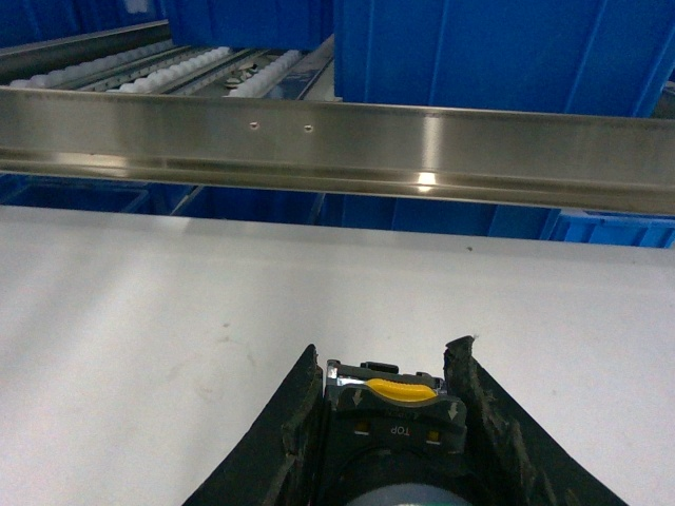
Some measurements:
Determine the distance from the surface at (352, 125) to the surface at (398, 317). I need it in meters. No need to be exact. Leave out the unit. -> 0.20
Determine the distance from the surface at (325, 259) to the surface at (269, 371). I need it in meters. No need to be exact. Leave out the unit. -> 0.16
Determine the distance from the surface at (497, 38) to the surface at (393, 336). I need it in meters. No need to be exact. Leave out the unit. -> 0.30
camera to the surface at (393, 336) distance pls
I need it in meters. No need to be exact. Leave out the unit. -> 0.43
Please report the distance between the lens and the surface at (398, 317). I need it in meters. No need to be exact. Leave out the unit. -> 0.45
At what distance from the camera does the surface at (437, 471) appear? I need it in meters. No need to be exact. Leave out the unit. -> 0.07
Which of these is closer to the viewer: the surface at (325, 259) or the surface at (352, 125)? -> surface at (352, 125)
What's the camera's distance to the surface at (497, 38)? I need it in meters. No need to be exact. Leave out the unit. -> 0.39
